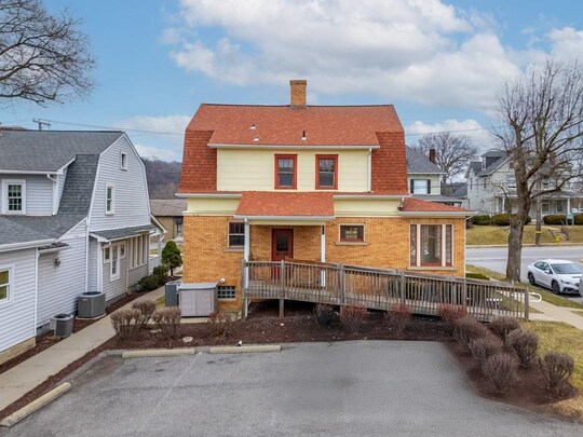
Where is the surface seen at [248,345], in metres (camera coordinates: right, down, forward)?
(-1.11, 3.36, 10.75)

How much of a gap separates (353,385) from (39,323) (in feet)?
33.4

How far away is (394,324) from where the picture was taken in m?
11.6

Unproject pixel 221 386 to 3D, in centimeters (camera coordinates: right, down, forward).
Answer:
(-144, 350, 853)

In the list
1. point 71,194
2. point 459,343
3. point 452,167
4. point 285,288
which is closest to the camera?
point 459,343

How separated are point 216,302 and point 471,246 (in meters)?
30.2

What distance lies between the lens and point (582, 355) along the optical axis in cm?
947

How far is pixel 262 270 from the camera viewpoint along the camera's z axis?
1347 cm

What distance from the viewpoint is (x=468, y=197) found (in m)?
59.2

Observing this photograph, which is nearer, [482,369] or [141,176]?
[482,369]

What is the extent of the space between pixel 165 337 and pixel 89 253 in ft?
21.7

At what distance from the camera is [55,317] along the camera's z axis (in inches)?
505

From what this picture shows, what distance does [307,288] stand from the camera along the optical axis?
12.8m

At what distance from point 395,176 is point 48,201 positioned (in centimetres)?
1329

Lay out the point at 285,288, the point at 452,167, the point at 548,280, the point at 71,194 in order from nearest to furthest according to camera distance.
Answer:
1. the point at 285,288
2. the point at 71,194
3. the point at 548,280
4. the point at 452,167

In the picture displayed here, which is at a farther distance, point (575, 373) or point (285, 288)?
point (285, 288)

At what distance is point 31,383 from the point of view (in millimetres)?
9215

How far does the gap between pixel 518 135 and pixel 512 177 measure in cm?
3167

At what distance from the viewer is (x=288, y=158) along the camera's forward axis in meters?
15.5

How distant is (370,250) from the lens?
1479 centimetres

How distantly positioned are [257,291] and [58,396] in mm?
6062

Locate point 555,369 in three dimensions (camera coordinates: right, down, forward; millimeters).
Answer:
(4895, 2798, 7268)

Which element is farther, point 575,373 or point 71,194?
point 71,194
